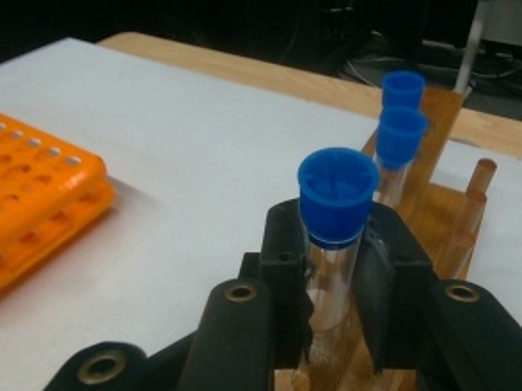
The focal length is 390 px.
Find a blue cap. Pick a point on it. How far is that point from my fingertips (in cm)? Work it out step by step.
Where the fingertips would meet: pixel (320, 235), depth: about 11.2 cm
Blue cap: pixel (336, 175), depth: about 7.2 cm
Forward = object depth - fingertip depth = 7.2 - 11.2 = -4.0 cm
Right of the fingertips: about 0.0 cm
Down from the fingertips: about -1.4 cm
Distance = sqrt(forward^2 + right^2 + down^2) = sqrt((-4.0)^2 + 0.0^2 + (-1.4)^2) = 4.2 cm
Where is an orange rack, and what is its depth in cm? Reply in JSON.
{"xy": [13, 189], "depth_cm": 23.6}
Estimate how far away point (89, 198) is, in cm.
26.2
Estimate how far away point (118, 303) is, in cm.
23.1
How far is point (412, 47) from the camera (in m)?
1.569
